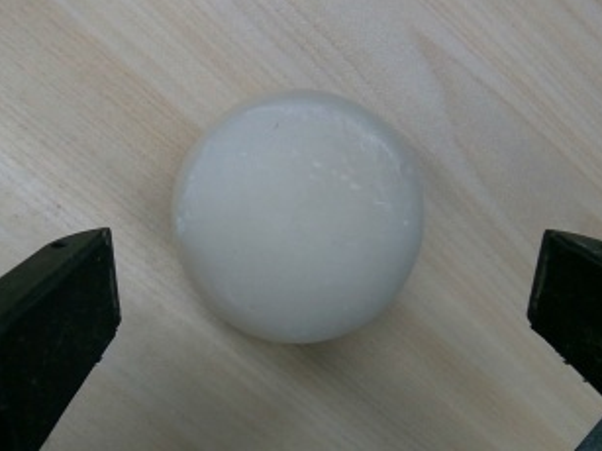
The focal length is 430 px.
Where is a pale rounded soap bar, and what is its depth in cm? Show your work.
Pixel: (299, 195)
Edge pixels: (298, 93), (298, 342)
Span in the image = 342 - 93 = 249 px
Actual span ≈ 6.2 cm
Depth = focal length · actual span / span in the image = 430 · 6.2 / 249 = 10.7 cm
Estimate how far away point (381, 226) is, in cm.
10.4
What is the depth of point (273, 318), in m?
0.105
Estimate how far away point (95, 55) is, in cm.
13.0
